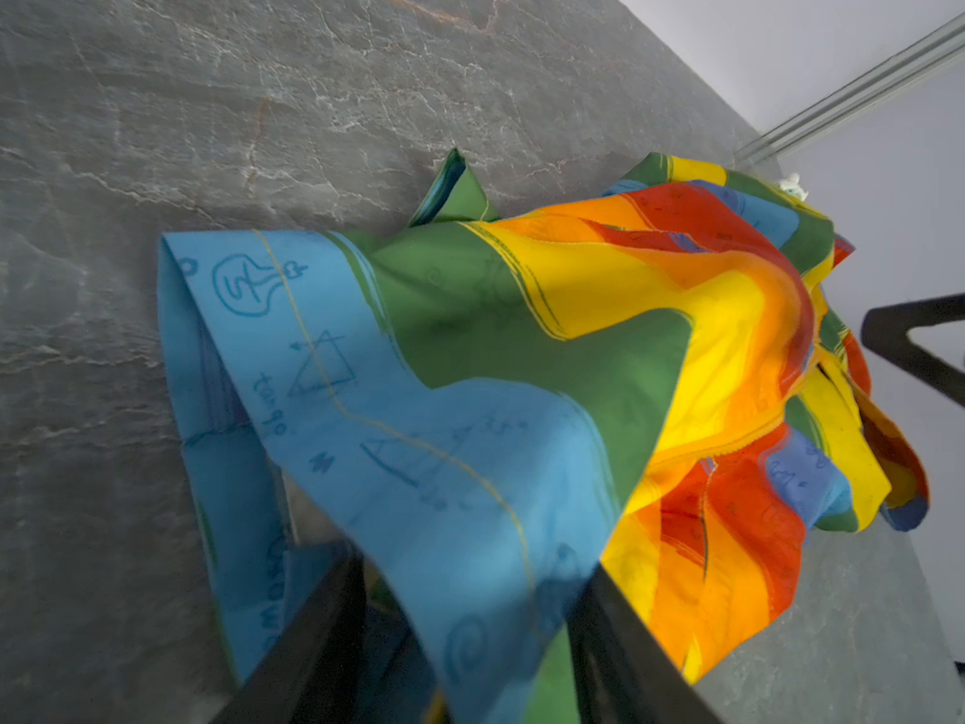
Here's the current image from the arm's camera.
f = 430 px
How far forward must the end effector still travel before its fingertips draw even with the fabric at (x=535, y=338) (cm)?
6.0 cm
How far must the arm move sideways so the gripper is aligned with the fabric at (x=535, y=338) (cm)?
right 2.7 cm
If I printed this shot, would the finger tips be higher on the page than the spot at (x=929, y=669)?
yes
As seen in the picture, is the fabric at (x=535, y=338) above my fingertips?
yes
